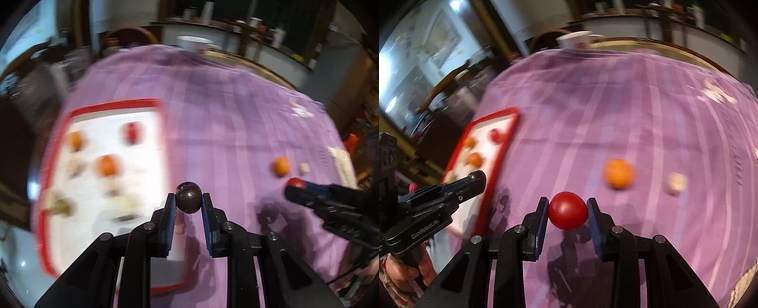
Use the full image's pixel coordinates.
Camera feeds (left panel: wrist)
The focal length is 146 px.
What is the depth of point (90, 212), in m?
0.157
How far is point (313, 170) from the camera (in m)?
0.253
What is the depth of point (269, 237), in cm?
5.9
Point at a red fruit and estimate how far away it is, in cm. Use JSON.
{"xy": [131, 133], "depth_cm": 20.6}
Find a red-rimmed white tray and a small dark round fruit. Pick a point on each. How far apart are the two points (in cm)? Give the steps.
Red-rimmed white tray: at (114, 105), depth ≈ 23.9 cm
Small dark round fruit: at (189, 198), depth ≈ 12.3 cm
Offset across the image ≈ 19.8 cm
Depth offset = 23.9 - 12.3 = 11.6 cm
Total distance = √(offset across the image² + depth offset²) = √(19.8² + 11.6²) = 22.9 cm
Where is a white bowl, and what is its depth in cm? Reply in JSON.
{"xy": [194, 44], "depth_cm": 34.1}
